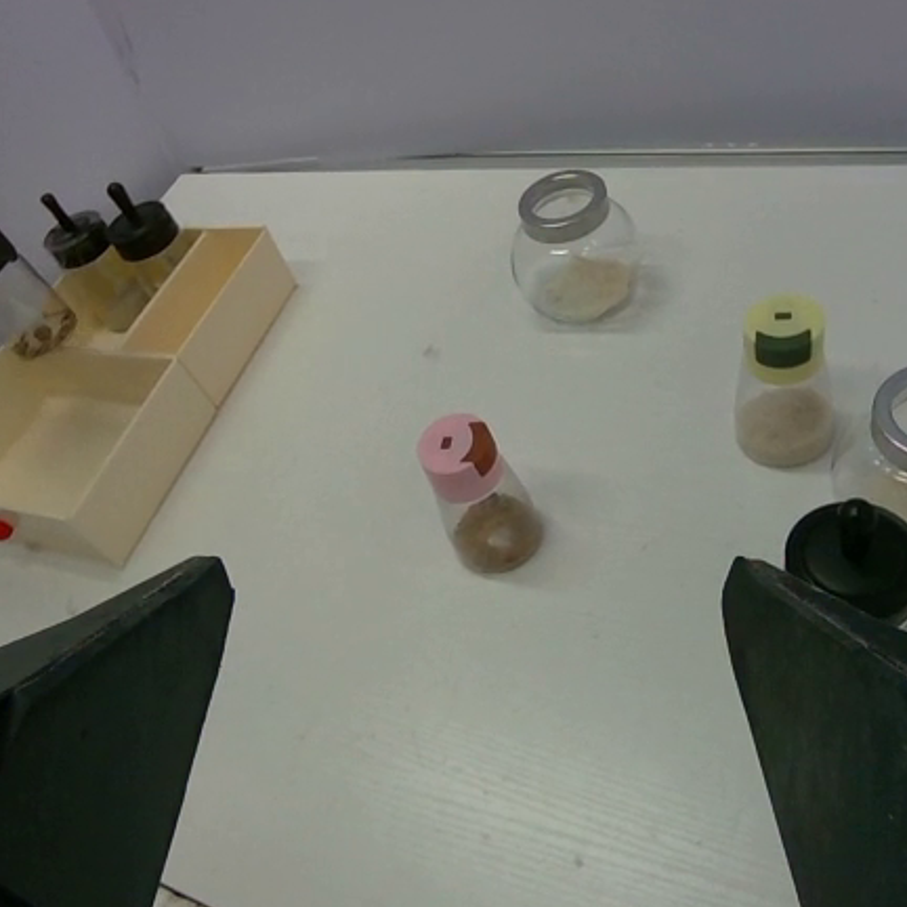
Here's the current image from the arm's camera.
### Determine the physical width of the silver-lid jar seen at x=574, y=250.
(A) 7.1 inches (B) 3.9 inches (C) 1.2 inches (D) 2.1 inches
B

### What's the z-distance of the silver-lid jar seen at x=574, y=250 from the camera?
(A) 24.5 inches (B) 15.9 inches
A

